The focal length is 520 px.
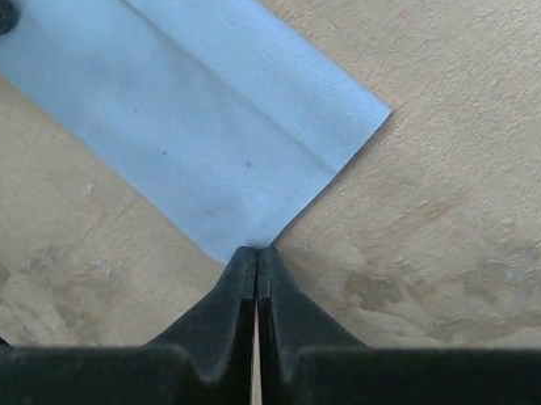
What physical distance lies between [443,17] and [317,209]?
0.058m

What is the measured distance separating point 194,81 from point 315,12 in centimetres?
3.7

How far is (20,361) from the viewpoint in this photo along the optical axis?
3.4 cm

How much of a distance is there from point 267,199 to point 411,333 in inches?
2.23

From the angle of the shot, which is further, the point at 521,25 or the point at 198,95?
the point at 198,95

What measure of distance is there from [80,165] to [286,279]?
0.083 m

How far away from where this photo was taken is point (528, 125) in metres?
0.125

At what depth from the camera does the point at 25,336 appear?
187mm

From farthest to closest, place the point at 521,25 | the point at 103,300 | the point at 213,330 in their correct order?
1. the point at 103,300
2. the point at 521,25
3. the point at 213,330

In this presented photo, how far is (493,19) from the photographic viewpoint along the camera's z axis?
121mm

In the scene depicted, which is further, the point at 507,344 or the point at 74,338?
the point at 74,338

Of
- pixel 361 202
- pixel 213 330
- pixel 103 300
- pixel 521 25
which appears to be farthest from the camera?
pixel 103 300

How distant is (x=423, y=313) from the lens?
0.146 metres

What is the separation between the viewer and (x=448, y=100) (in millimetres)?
128

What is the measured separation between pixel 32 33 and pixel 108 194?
5.3cm

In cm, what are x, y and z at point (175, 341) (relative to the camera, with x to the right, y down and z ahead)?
(-1.5, 2.2, 8.1)

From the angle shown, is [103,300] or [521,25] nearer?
[521,25]

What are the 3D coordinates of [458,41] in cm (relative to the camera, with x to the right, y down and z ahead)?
(4.5, -3.9, 12.4)

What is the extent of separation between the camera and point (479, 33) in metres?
0.122

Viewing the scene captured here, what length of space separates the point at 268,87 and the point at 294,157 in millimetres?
20

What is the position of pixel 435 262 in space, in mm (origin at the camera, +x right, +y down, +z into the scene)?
(45, 16, 141)

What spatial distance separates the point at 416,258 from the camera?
5.58 inches

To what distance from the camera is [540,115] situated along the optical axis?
124mm
